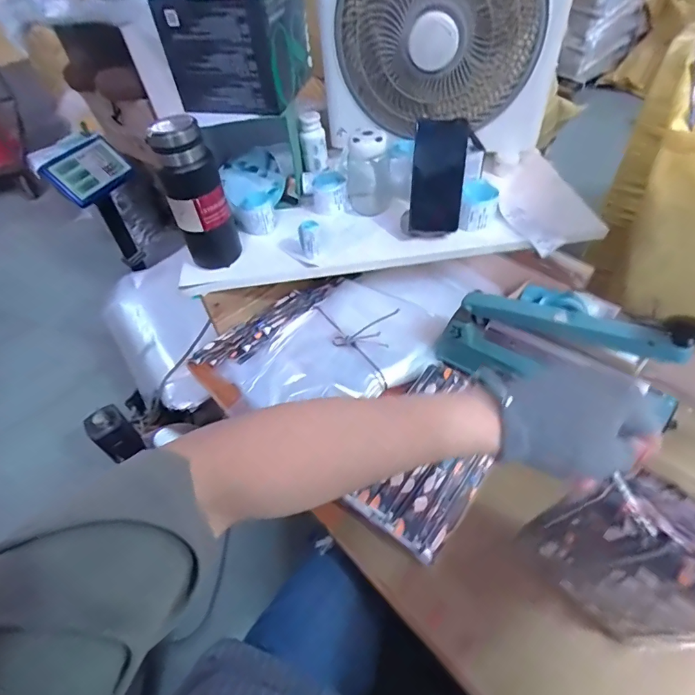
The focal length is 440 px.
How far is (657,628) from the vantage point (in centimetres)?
36.4

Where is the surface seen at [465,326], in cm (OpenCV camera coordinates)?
(17.3, -3.1, 63.9)

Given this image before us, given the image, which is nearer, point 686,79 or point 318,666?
point 318,666

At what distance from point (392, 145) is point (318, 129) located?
5.61 inches

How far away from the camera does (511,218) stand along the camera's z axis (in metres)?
0.73

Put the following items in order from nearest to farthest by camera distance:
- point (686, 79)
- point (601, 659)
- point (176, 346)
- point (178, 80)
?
point (601, 659) < point (686, 79) < point (178, 80) < point (176, 346)

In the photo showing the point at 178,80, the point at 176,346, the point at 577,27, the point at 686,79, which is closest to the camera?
the point at 686,79

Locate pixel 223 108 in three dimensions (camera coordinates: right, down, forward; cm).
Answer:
(-20.2, -38.8, 70.9)

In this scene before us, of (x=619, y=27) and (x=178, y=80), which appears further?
(x=619, y=27)

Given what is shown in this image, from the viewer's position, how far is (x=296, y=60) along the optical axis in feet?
2.30

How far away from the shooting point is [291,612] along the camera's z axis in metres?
0.54

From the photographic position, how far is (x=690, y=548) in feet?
0.95

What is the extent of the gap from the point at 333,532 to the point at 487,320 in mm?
358

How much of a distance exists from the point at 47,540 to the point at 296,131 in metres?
0.77

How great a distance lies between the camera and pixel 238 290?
744 millimetres

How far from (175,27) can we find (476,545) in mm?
837

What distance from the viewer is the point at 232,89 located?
2.227ft

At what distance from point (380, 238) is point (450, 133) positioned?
184 mm

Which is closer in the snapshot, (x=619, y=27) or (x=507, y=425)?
(x=507, y=425)

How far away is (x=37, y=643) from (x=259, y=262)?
0.60 metres

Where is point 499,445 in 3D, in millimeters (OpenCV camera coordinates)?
(93, 60, 266)

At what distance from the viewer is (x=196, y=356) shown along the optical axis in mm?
728

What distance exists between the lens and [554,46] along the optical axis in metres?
0.68
